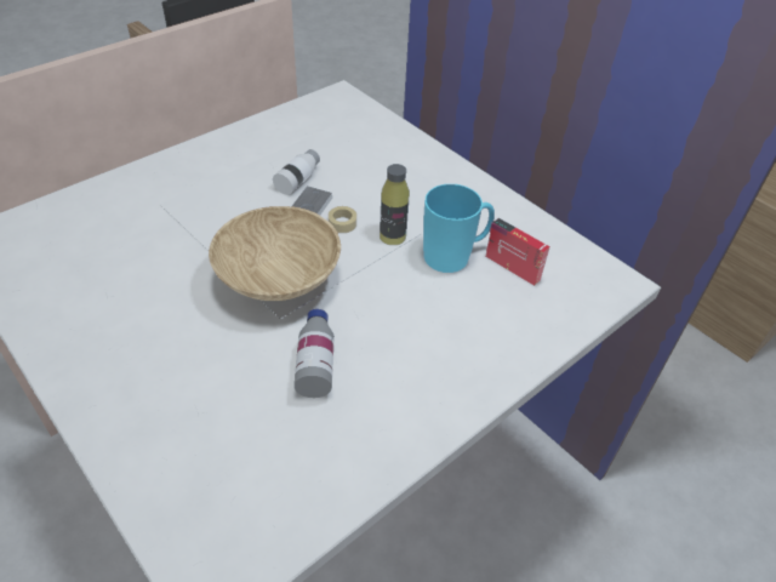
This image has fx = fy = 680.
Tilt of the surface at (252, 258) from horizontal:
41°
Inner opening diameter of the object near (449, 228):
8.2 cm
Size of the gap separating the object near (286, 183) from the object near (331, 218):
8.5 cm
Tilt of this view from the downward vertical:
44°
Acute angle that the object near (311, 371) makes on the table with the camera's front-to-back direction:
3°
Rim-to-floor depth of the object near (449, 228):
11.1 cm
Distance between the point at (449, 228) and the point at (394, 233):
12.1 cm
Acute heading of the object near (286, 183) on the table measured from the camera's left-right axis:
61°
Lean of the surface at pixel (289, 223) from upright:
36°
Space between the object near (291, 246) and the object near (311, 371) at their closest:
2.5 cm
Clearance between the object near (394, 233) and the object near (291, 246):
8.6 cm
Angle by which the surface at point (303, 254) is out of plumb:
49°
